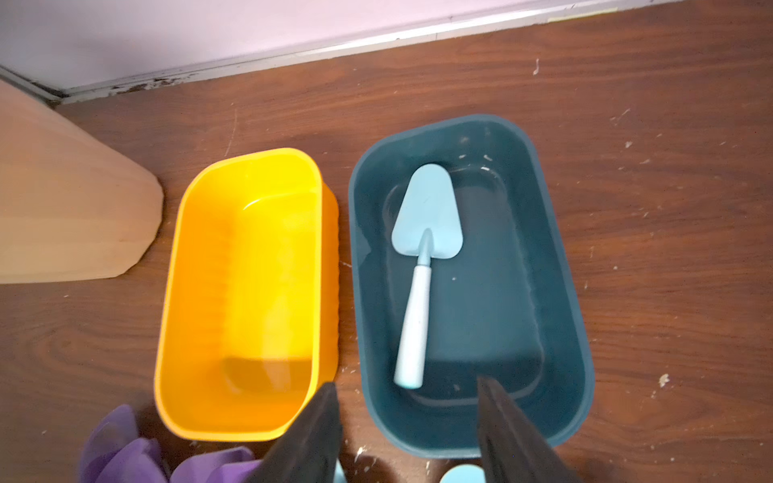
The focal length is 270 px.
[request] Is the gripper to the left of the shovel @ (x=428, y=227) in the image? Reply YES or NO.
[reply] YES
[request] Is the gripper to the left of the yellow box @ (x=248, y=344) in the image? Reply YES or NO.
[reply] NO
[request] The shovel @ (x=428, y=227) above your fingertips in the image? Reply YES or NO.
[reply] YES
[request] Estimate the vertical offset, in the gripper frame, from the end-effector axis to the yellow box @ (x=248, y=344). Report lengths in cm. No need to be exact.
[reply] down 15cm
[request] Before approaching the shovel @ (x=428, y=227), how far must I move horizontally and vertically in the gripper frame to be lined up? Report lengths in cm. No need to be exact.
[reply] right 3cm; down 2cm
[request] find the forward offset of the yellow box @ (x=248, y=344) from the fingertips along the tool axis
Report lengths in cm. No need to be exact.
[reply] 16cm
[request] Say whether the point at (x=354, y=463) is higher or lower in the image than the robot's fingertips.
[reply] lower
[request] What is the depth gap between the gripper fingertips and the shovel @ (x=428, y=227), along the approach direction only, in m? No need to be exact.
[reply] 0.19m
